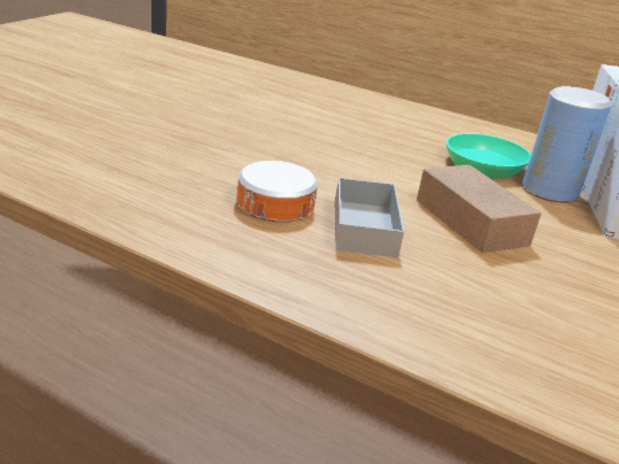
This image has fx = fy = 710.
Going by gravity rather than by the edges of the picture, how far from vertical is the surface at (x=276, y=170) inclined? About 90°
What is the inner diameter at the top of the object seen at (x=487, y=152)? About 101 mm
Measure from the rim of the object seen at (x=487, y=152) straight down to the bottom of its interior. About 17 mm
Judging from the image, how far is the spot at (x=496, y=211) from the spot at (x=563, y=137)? About 162 mm
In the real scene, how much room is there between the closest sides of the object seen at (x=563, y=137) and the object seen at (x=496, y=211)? About 87 mm
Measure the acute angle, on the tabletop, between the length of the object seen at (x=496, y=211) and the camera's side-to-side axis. About 64°
